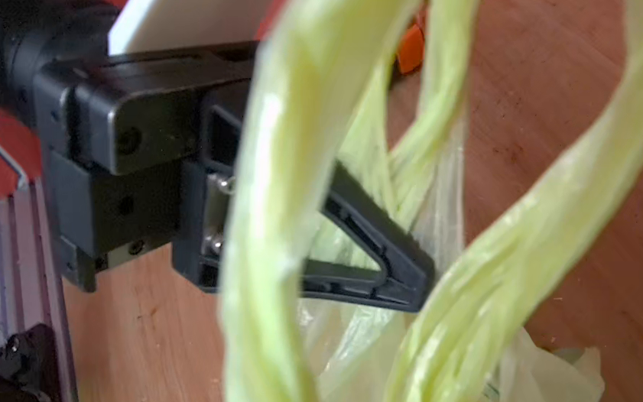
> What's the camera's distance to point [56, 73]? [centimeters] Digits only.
15
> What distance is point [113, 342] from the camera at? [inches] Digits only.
21
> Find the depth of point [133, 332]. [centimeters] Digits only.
53
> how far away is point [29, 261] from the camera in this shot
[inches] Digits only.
25
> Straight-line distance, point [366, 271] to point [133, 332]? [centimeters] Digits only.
43
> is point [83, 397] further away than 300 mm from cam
yes
